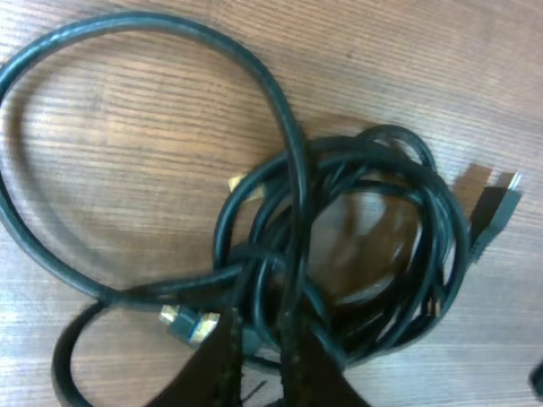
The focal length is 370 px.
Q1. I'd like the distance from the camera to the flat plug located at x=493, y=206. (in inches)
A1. Approx. 7.7 inches

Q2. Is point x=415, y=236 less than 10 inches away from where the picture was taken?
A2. Yes

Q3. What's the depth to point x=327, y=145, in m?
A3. Approx. 0.152 meters

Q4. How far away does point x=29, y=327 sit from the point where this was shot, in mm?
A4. Approx. 142 millimeters

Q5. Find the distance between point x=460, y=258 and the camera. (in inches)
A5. Approx. 6.9 inches

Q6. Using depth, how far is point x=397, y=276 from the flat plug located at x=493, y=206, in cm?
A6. Approx. 6.3 centimeters

